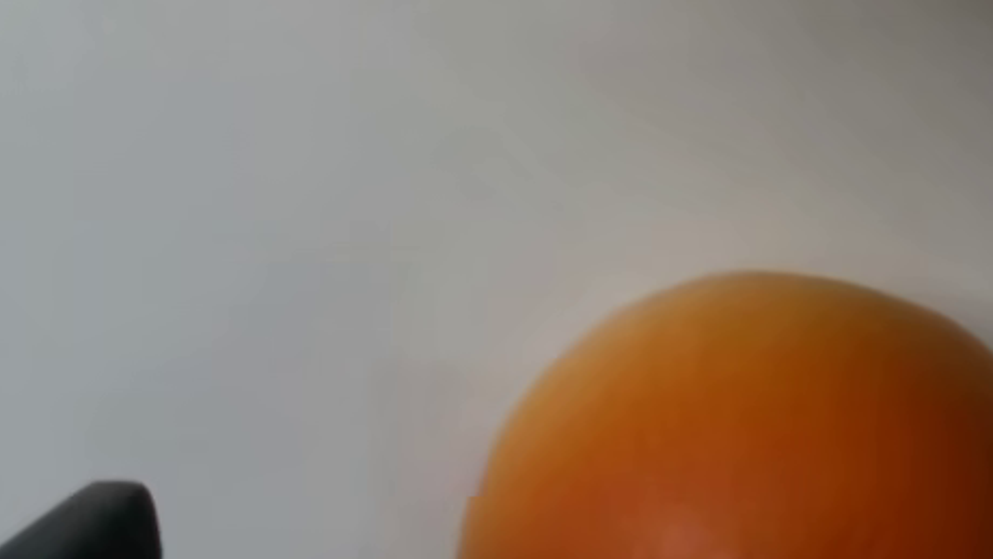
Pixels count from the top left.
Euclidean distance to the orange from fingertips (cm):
1.2
